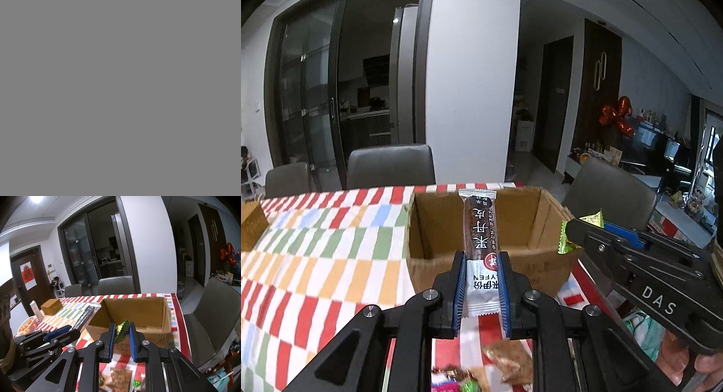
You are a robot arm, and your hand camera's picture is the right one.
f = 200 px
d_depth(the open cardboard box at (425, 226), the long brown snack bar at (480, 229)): 200 mm
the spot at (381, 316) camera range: 63 mm
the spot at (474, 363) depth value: 209 mm
